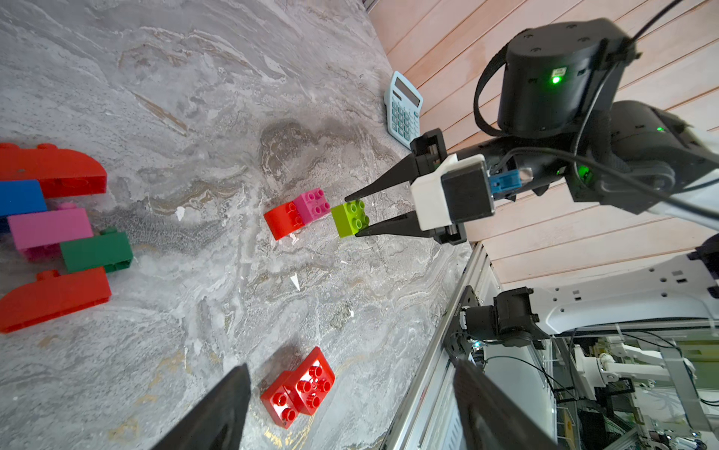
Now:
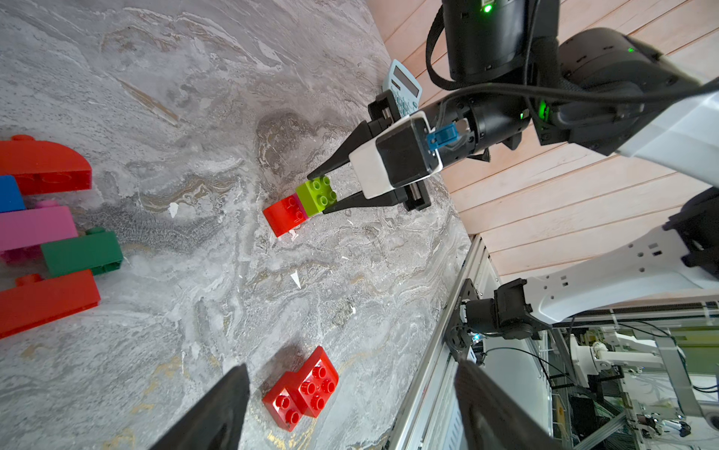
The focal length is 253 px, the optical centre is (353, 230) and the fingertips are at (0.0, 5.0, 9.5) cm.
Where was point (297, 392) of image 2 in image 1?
[294, 390]
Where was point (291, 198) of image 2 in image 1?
[291, 204]
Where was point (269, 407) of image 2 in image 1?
[266, 404]
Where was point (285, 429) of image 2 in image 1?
[282, 426]
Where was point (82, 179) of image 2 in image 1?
[97, 184]
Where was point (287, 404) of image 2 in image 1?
[284, 402]
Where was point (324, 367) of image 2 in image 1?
[321, 367]
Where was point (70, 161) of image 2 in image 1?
[88, 167]
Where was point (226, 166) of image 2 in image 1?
[231, 172]
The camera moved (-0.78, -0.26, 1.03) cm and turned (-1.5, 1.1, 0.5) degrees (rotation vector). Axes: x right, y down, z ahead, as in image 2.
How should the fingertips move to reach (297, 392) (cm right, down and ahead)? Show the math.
In image 1: (294, 390)
Lens distortion: small
Without the rotation = (294, 390) rotated by (1.5, -1.1, -0.5) degrees = (291, 382)
Disparity in y = 382 - 392 = -10 px
Pixels from centre = 382 - 230 = 152 px
Depth = (focal length * move down - pixels from centre * move ahead) / disparity = (253 * (-0.26) - 152 * 1.03) / (-10) = (-65.78 - 156.56) / (-10) = -222.34 / (-10) = 22.2 cm
Right of the camera ≈ -4.9 cm
Down from the camera ≈ 13.3 cm
From the fingertips = (right, down, depth) - fingertips = (-4.9, 13.3, 22.2) - (0.0, 5.0, 9.5) = (-4.9, 8.3, 12.7) cm
Would the fingertips close on that exact spot? no
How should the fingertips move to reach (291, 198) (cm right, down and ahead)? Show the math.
In image 1: (291, 204)
Lens distortion: small
Without the rotation = (291, 204) rotated by (1.5, -1.1, -0.5) degrees = (285, 198)
Disparity in x = 285 - 291 = -6 px, too small to triangulate
Estimated depth ≈ 27.5 cm
Right of the camera ≈ -6.7 cm
Down from the camera ≈ -3.2 cm
From the fingertips = (right, down, depth) - fingertips = (-6.7, -3.2, 27.5) - (0.0, 5.0, 9.5) = (-6.7, -8.2, 18.0) cm
Would the fingertips close on that exact spot? no
